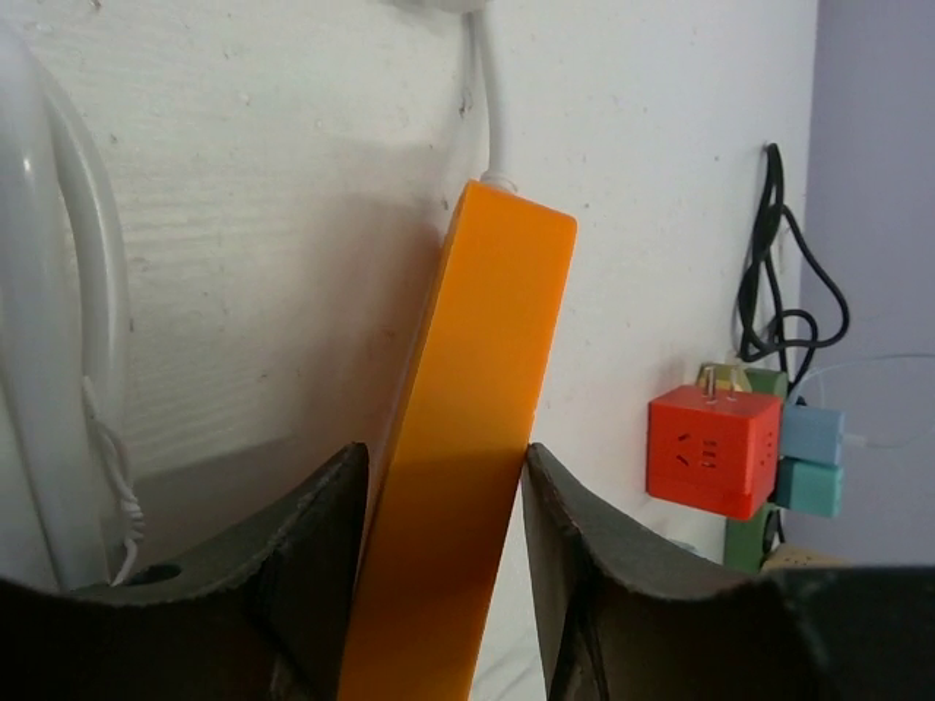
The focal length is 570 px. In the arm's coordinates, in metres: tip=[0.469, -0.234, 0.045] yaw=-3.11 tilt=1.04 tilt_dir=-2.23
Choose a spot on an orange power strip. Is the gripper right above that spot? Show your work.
Orange power strip: pixel (465, 415)
Where the gripper would land: (445, 449)
Gap right in the image ≈ -0.007 m, after correcting for the viewing angle (in raw pixels, the point is right of the landing spot)
Gap up in the image ≈ 0.012 m
Image right, in the arm's axes = (cos(yaw), sin(yaw)) = (cos(-3.11), sin(-3.11)) = (-1.000, -0.032)
Image up, in the arm's axes = (-sin(yaw), cos(yaw)) = (0.032, -1.000)
Move = gap right · image right + gap up · image up = -0.007 · (-1.000, -0.032) + 0.012 · (0.032, -1.000) = (0.007, -0.012) m
Goal = tip + move = (0.469, -0.234) + (0.007, -0.012) = (0.476, -0.246) m
Length of the move = √(0.007² + (-0.012)²) = 0.014 m
Lined up (within 0.02 m)? 0.014 < 0.02, so yes
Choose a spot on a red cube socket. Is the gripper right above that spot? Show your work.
Red cube socket: pixel (712, 441)
Where the gripper would land: (445, 449)
Gap right in the image ≈ 0.211 m
Gap up in the image ≈ -0.042 m
Image right, in the arm's axes = (cos(yaw), sin(yaw)) = (cos(-3.11), sin(-3.11)) = (-1.000, -0.032)
Image up, in the arm's axes = (-sin(yaw), cos(yaw)) = (0.032, -1.000)
Move = gap right · image right + gap up · image up = 0.211 · (-1.000, -0.032) + (-0.042) · (0.032, -1.000) = (-0.212, 0.035) m
Goal = tip + move = (0.469, -0.234) + (-0.212, 0.035) = (0.257, -0.199) m
Length of the move = √((-0.212)² + 0.035²) = 0.215 m
Lined up (within 0.02 m)? 0.215 ≥ 0.02, so no
